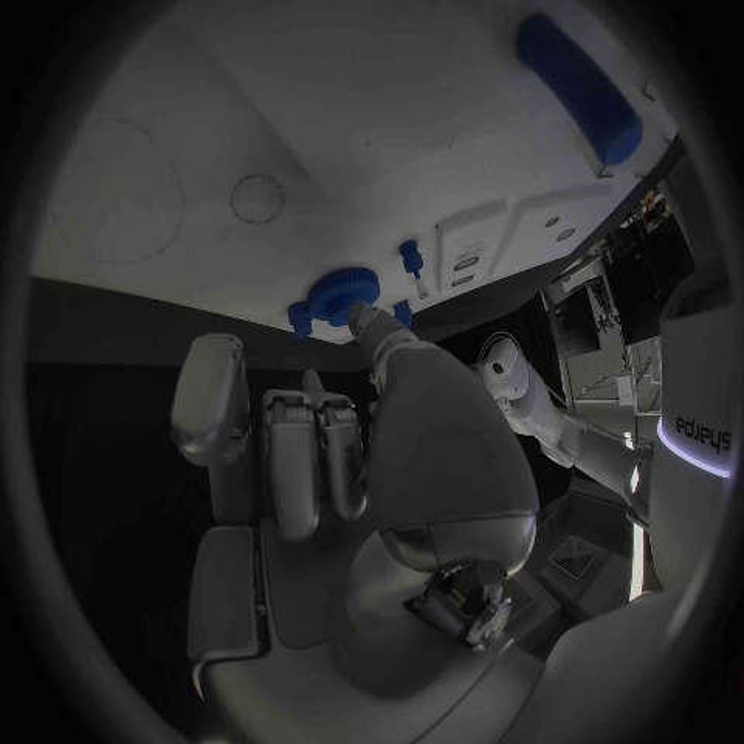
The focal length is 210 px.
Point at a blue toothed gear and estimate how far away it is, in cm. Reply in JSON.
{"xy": [332, 298], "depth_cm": 15.2}
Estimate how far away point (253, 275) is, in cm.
11.2
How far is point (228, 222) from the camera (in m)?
0.07
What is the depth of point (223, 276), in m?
0.10
